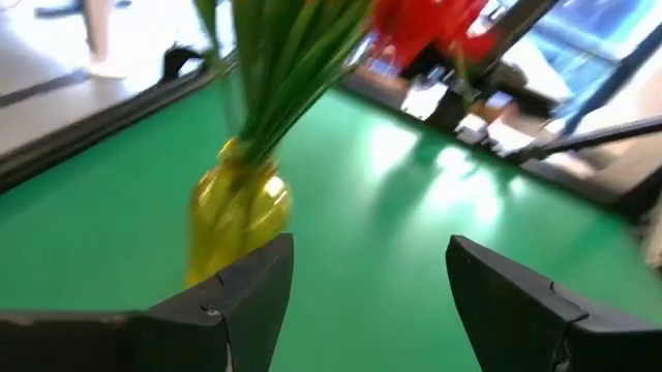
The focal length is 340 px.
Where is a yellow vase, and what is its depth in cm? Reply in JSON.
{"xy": [237, 211], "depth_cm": 19.1}
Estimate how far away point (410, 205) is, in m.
0.433
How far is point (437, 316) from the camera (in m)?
0.320
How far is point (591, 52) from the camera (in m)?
2.787
